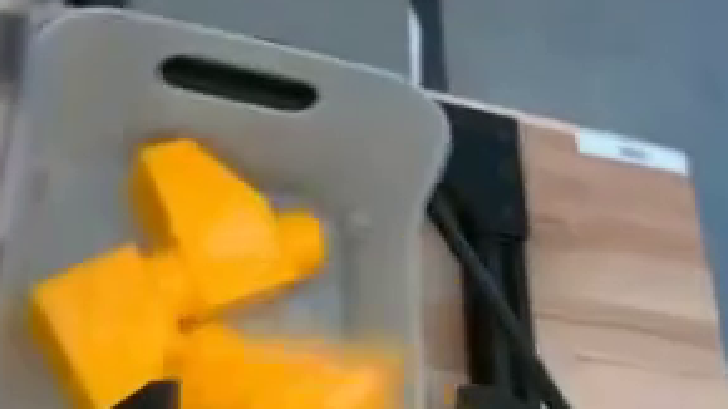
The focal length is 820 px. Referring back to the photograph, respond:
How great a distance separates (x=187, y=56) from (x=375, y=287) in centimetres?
10.4

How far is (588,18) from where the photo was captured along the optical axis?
191.3 centimetres

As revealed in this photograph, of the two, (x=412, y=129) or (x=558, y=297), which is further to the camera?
(x=558, y=297)

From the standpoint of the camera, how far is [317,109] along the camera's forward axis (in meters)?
0.298

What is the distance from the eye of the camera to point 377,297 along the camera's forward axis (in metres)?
0.292

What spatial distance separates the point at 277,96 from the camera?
0.293 m

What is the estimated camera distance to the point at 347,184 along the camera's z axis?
1.030ft

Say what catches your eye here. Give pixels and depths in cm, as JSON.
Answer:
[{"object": "orange bricks", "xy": [169, 262], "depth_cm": 27.1}, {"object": "small white bin", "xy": [247, 48], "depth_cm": 27.7}]

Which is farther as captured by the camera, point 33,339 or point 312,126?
point 312,126

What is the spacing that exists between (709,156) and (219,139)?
1747 millimetres

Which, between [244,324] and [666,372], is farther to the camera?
[666,372]

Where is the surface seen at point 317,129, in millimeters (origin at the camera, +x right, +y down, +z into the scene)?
(-18, -27, 303)

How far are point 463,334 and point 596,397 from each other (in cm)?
6.6

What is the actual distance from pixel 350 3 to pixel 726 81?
92.3 cm

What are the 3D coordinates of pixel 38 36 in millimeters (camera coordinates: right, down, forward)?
(-98, -51, 239)

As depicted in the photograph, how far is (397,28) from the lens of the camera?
1.660m

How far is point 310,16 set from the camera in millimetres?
1581

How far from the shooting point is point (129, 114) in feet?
0.935
